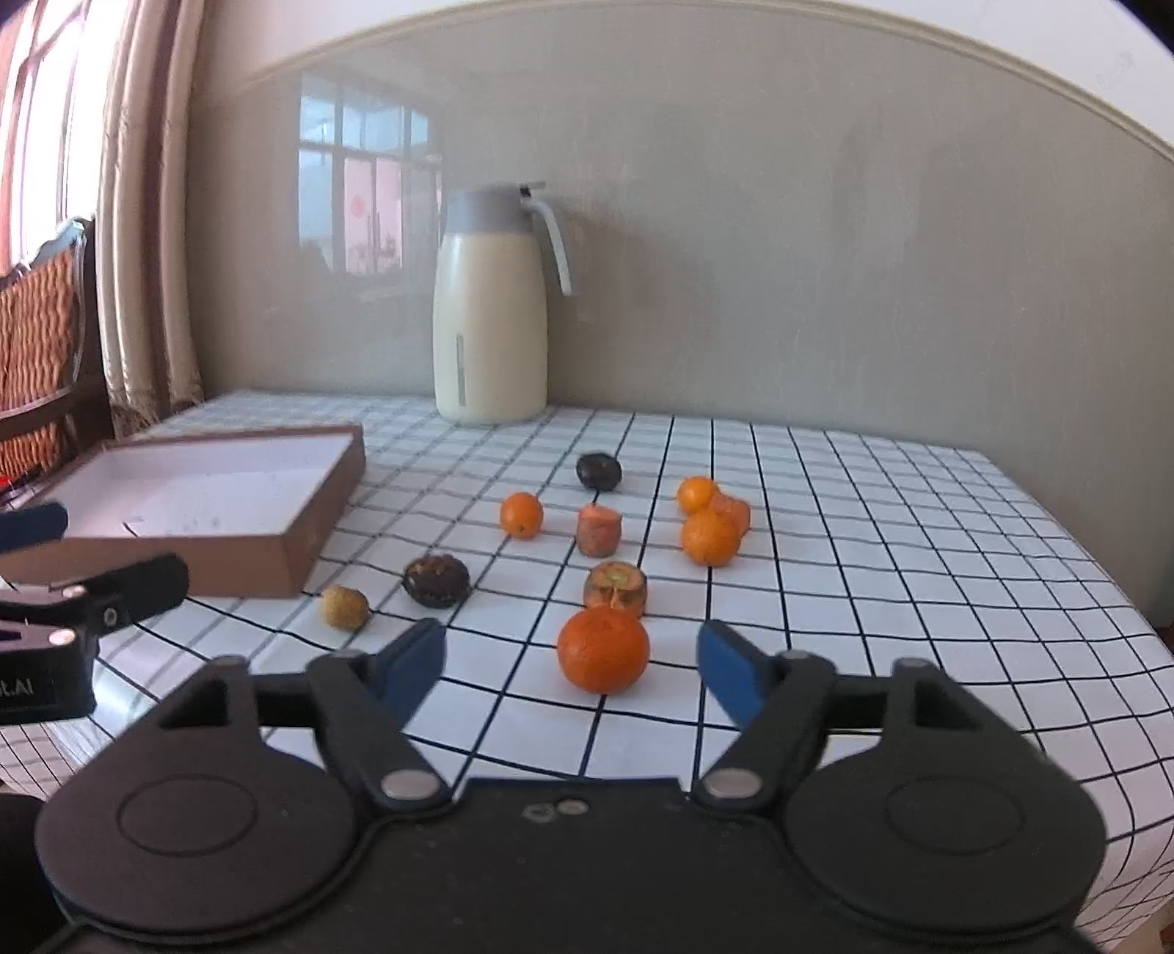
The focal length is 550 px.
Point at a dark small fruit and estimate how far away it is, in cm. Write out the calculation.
Pixel: (601, 472)
Endpoints: (576, 471), (621, 471)
Apparent span = 621 - 576 = 45 px
Physical span ≈ 3.8 cm
Depth = focal length * physical span / apparent span = 550 * 3.8 / 45 = 46.4 cm
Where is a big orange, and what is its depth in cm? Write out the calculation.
Pixel: (605, 650)
Endpoints: (557, 638), (648, 662)
Apparent span = sqrt((648 - 557)^2 + (662 - 638)^2) = 94 px
Physical span ≈ 4.3 cm
Depth = focal length * physical span / apparent span = 550 * 4.3 / 94 = 25.2 cm
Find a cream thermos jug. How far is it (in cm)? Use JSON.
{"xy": [491, 289], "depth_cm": 54.6}
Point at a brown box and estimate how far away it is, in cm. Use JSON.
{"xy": [250, 505], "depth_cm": 41.5}
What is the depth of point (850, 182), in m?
0.501
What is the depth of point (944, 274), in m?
0.512
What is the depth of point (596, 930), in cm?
3.7
